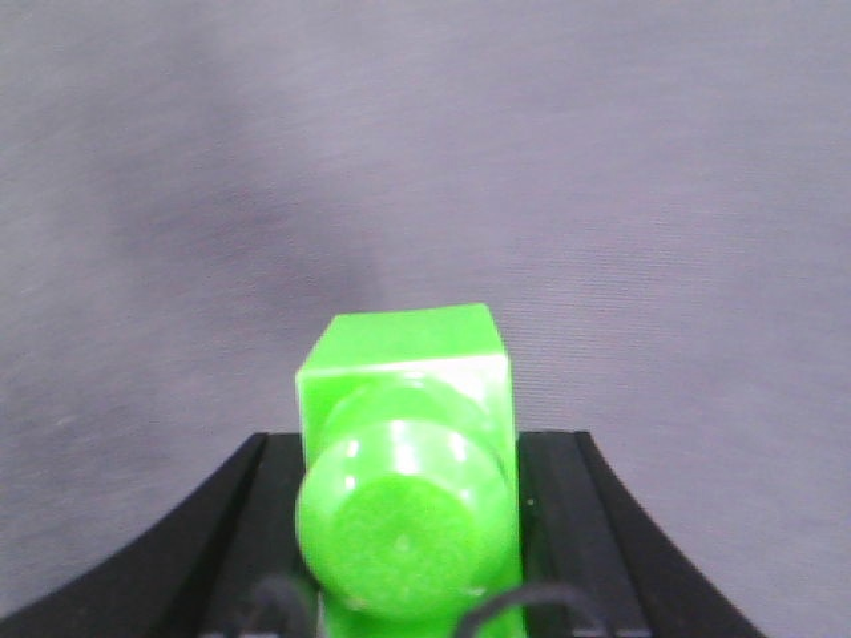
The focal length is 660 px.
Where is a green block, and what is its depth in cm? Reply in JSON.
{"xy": [408, 525], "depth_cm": 8.6}
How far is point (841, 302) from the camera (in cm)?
23.4
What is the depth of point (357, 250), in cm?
23.3
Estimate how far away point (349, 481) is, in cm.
8.4
